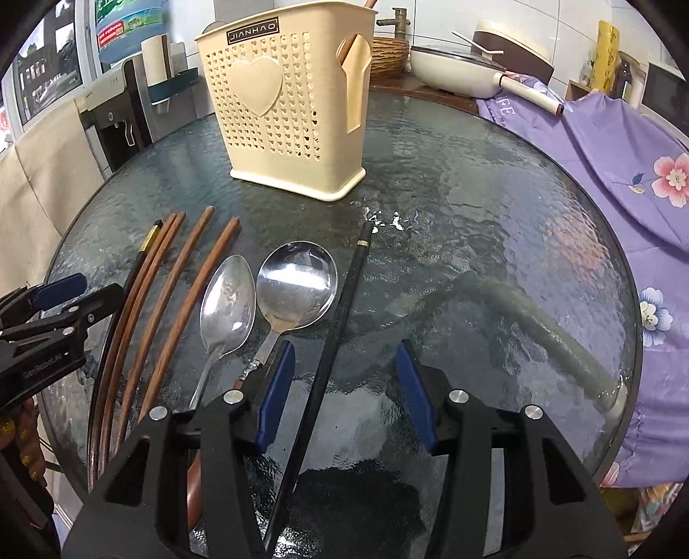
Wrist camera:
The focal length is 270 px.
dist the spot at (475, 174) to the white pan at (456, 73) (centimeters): 47
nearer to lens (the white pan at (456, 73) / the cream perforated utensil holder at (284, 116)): cream perforated utensil holder
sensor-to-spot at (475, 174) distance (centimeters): 25
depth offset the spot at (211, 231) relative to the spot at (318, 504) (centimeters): 11
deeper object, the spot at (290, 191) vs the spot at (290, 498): spot at (290, 191)
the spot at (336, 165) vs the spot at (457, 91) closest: spot at (336, 165)
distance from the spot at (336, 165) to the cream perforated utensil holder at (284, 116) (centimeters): 6
